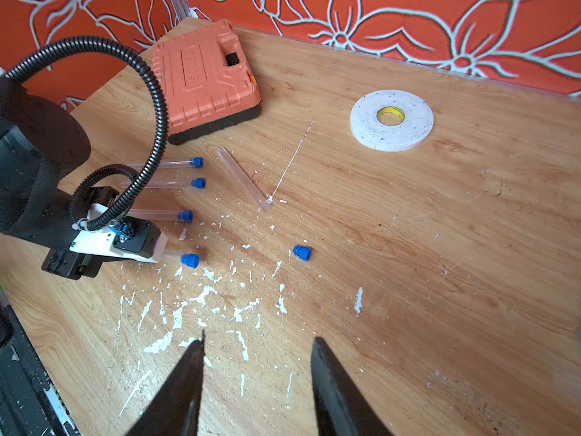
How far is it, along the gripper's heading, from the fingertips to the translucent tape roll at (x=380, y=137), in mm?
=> About 330 mm along the axis.
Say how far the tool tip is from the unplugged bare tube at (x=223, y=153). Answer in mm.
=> 372 mm away.
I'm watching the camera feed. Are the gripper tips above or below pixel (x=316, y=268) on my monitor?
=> In the image, the gripper tips are below pixel (x=316, y=268).
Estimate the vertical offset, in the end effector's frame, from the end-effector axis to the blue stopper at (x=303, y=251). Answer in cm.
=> It's 9 cm down in the gripper's frame.
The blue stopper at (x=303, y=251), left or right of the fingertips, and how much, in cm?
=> Close to 5 cm right.
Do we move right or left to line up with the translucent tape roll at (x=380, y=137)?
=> That's right.
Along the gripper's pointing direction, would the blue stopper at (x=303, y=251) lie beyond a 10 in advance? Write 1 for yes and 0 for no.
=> 0
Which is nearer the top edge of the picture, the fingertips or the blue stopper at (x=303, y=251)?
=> The blue stopper at (x=303, y=251) is closer to the top edge than the fingertips.
